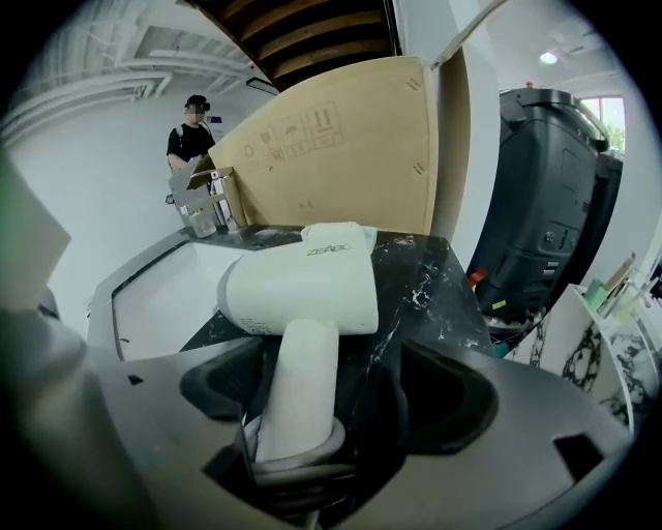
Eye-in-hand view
From the lens, point x=361, y=297 is about seven centimetres away.
The depth at point x=219, y=167 is thirty-four centimetres.
When point x=459, y=302 and point x=274, y=154 are compared by distance to the camera, the closer is point x=459, y=302.
Point x=219, y=223 lies at roughly forty-four centimetres from the camera.
The distance of point x=439, y=293 from point x=361, y=297 is about fourteen centimetres.
In this image, the depth of point x=262, y=259 is roughly nine centimetres.
Along the camera's viewing axis, point x=439, y=293 is fifteen centimetres out.
